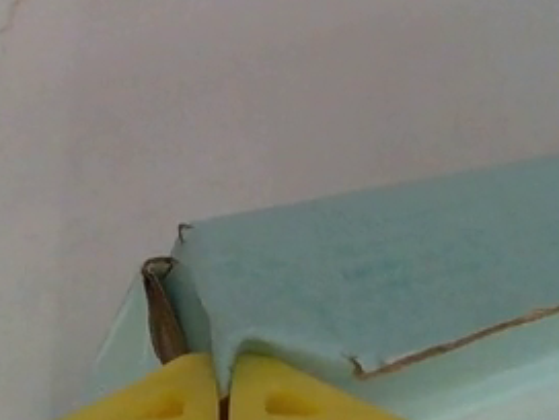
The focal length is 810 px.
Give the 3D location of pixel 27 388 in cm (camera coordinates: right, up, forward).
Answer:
(-6.2, -4.4, 20.1)

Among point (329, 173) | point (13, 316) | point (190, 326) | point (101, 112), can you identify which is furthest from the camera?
point (329, 173)

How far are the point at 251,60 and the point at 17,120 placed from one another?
0.244 feet

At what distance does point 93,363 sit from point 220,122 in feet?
0.255

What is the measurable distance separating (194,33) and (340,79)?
0.049 m

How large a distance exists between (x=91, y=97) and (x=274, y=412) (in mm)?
162

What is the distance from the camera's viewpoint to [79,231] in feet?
0.709

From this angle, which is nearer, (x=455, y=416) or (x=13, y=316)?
(x=455, y=416)

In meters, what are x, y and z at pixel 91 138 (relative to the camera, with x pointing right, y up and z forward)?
(-0.053, 0.020, 0.224)

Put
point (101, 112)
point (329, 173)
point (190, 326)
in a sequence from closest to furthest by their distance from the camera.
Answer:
point (190, 326)
point (101, 112)
point (329, 173)

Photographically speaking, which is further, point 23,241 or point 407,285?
point 23,241

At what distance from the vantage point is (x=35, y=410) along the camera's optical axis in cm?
20.1

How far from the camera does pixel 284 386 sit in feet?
0.285

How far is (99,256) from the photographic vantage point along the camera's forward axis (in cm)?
21.6

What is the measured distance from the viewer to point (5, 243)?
0.208m

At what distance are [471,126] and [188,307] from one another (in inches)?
7.40

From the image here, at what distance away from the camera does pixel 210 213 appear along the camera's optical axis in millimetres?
231

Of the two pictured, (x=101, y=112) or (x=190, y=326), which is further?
(x=101, y=112)

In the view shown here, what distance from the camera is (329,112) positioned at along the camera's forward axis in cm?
25.4

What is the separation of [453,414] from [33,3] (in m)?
0.175

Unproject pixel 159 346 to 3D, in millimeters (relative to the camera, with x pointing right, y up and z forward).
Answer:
(-16, -18, 110)

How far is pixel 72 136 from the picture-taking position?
8.75 inches

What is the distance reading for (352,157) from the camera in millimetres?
252
